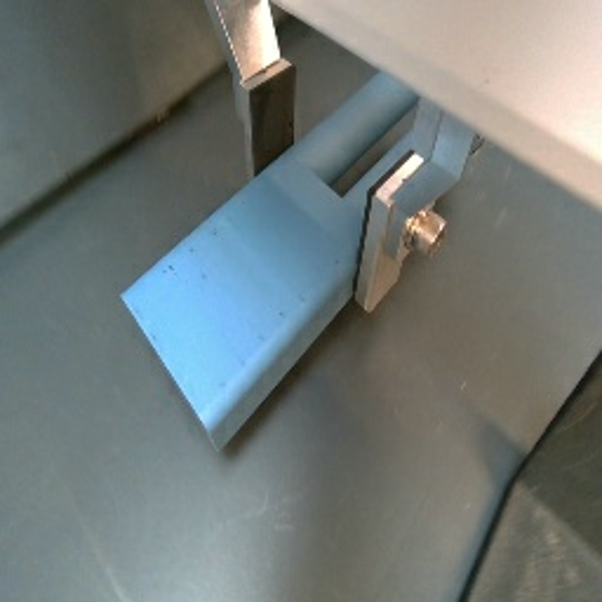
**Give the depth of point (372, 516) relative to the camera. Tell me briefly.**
The range from the camera to point (372, 516) is 0.120 metres.

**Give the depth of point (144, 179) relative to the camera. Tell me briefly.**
The range from the camera to point (144, 179) is 0.188 metres.

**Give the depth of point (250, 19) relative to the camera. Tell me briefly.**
The range from the camera to point (250, 19) is 0.135 metres.

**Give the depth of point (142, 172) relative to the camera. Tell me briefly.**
The range from the camera to point (142, 172) is 0.190 metres.

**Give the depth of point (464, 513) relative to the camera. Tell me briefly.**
The range from the camera to point (464, 513) is 0.119 metres.

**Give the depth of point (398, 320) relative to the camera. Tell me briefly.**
The range from the camera to point (398, 320) is 0.151 metres.

